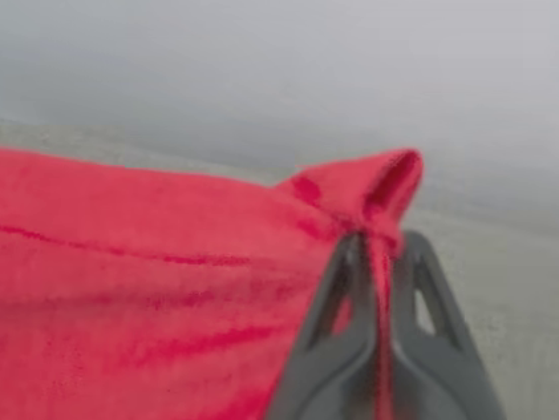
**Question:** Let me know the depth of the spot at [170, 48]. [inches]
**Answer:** 19.1 inches

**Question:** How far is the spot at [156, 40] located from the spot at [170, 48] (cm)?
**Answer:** 1.2 centimeters

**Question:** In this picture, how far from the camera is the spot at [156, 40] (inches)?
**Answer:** 19.1 inches

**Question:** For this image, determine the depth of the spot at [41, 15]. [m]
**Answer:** 0.498 meters

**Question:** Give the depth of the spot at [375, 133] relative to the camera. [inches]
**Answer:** 19.3 inches

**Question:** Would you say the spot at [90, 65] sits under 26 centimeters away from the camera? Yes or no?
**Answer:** no

